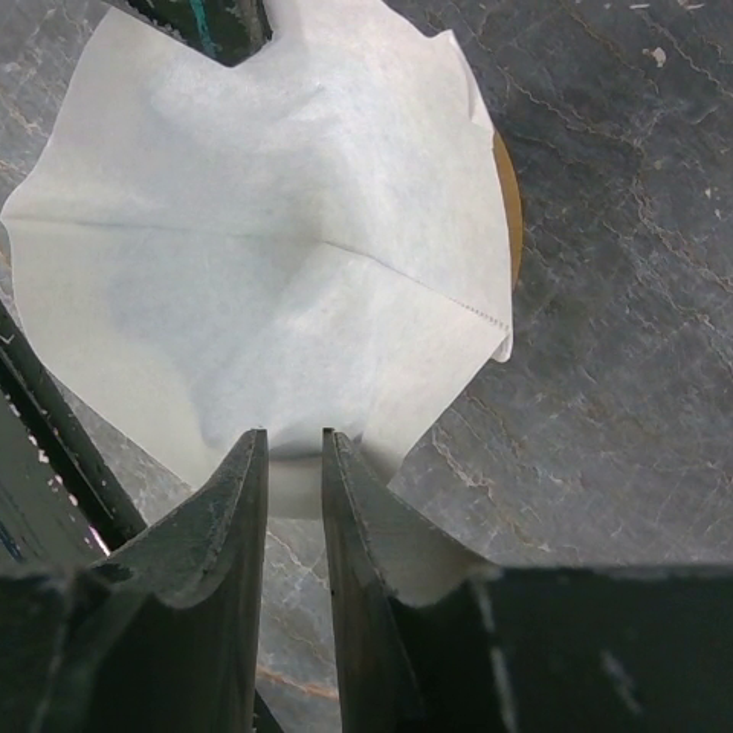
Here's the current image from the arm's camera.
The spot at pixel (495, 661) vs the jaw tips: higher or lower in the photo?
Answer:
lower
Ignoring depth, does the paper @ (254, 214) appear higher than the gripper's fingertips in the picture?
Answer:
yes
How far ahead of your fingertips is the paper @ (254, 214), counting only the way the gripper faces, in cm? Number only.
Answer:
4.4
